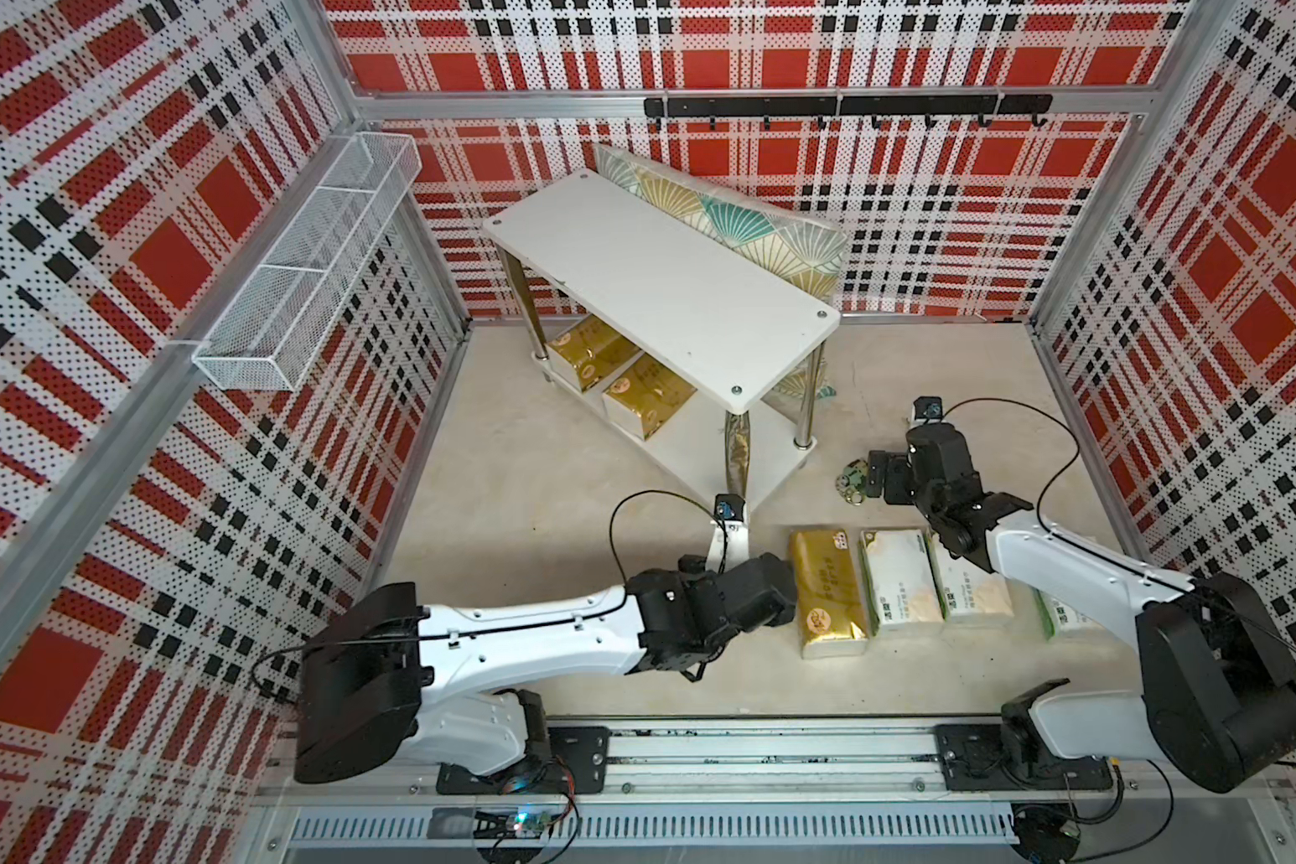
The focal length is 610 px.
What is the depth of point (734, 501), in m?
0.713
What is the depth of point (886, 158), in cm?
101.9
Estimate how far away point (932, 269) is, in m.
1.215
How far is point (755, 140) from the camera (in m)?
0.989
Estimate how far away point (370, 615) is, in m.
0.441
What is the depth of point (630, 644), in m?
0.517
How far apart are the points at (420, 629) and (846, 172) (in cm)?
91.0
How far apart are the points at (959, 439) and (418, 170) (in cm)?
85.2
